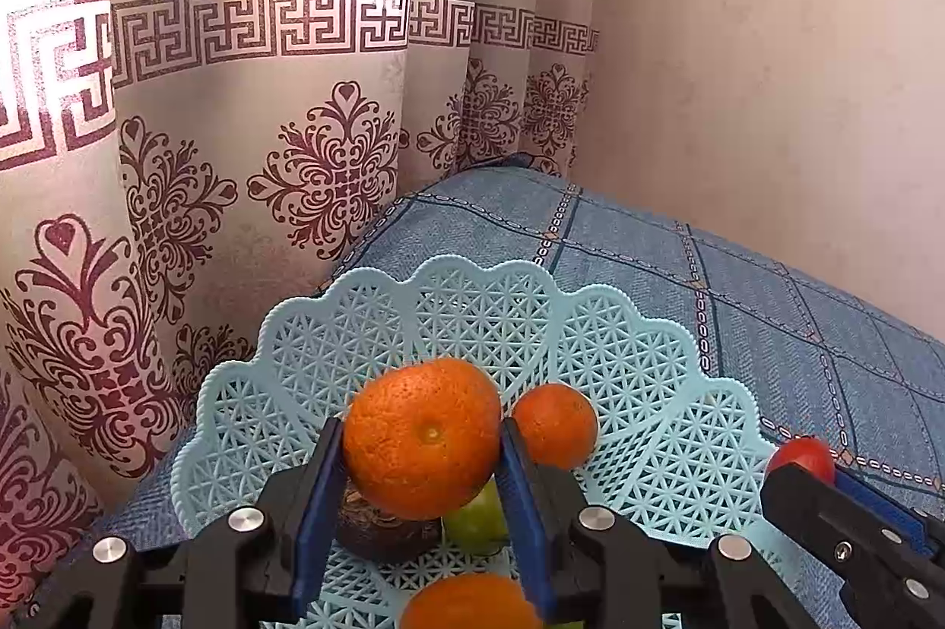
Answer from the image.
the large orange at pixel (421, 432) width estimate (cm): 3.7
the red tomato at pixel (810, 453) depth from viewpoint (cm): 9.8
